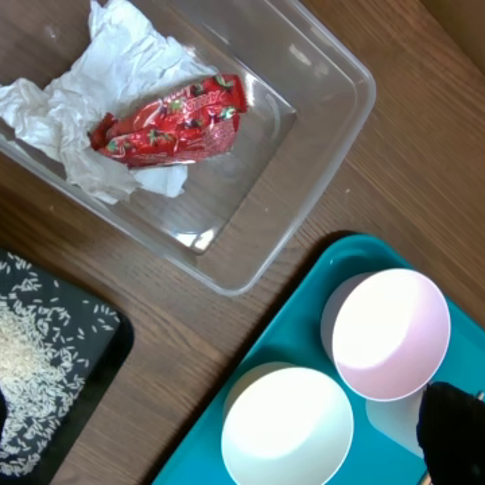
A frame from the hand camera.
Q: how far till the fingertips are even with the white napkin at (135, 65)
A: Around 28.3 cm forward.
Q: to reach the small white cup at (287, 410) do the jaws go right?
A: Yes
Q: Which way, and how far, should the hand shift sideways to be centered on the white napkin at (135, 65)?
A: Close to 5.9 cm left.
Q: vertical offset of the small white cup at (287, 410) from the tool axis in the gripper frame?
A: You'd move 24.7 cm down.
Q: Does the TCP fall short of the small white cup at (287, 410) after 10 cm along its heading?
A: Yes
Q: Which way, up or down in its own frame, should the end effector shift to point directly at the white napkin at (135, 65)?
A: It's up in the gripper's frame.
